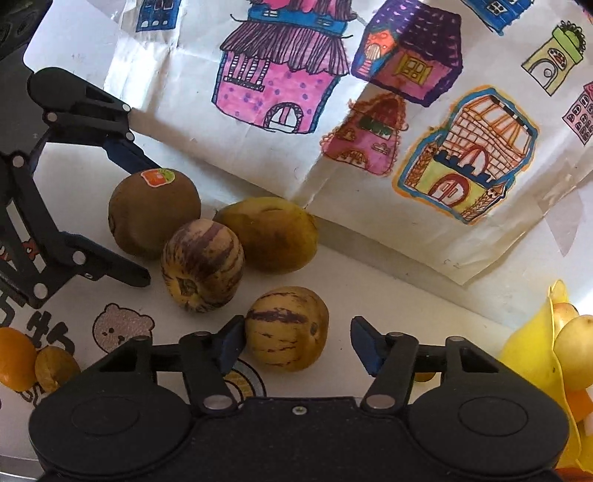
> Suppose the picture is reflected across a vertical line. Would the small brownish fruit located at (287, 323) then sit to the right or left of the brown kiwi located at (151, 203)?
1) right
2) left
2
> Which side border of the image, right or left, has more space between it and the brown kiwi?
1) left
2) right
2
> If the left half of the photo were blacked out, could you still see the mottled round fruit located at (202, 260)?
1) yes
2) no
2
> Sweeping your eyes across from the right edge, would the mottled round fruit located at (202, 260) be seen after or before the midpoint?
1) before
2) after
2
